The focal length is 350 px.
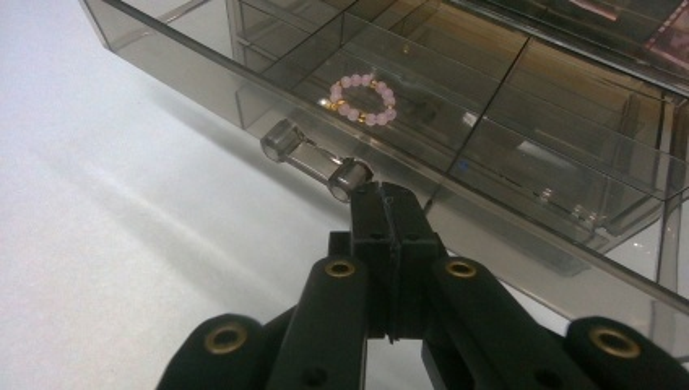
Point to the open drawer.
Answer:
(244, 80)

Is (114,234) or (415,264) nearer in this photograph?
(415,264)

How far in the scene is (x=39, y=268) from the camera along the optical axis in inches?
6.26

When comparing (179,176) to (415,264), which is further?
(179,176)

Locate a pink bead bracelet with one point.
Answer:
(363, 99)

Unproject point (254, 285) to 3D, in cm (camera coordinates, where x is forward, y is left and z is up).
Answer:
(16.7, 4.2, -4.3)

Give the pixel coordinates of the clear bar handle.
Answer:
(314, 160)

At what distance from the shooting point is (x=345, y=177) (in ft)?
0.326

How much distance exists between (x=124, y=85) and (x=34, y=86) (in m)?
0.051

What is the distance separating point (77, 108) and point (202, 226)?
12.2 centimetres

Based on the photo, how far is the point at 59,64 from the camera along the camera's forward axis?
0.238 metres

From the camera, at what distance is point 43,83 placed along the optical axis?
22.6 cm

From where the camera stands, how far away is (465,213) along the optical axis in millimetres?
85

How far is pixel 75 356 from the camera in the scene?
0.141 meters

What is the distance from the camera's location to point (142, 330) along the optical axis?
14.9cm

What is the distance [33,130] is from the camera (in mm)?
203

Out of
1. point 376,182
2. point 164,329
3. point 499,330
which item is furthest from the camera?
point 164,329

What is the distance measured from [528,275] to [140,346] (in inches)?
5.88

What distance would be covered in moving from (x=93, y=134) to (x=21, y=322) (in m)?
0.109

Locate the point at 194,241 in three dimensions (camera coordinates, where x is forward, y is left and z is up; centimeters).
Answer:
(17.6, 7.5, -2.3)
